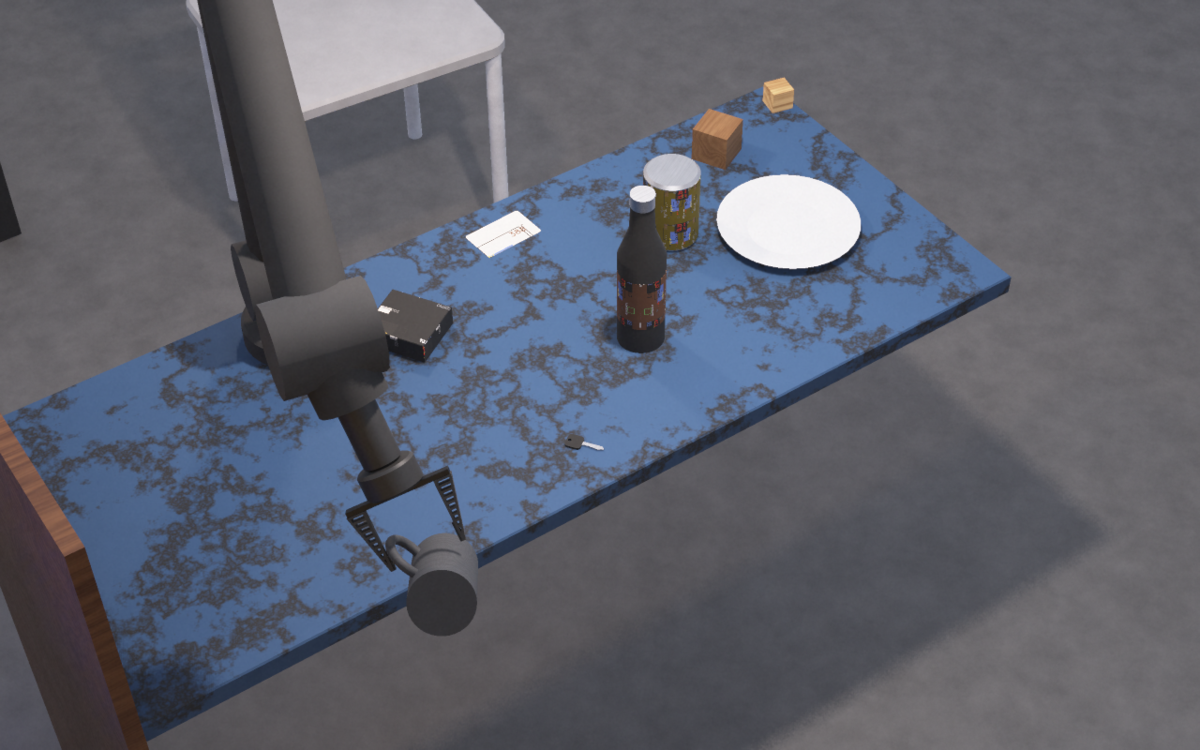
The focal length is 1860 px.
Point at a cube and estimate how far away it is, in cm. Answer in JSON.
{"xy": [716, 139], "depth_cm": 252.7}
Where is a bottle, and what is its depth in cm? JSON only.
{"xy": [641, 277], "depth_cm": 221.5}
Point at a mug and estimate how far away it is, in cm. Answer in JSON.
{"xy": [439, 581], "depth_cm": 179.2}
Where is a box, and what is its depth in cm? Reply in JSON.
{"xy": [413, 324], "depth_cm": 230.0}
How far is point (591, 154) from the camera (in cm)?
365.7
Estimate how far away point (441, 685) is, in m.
2.769
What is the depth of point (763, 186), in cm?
251.0
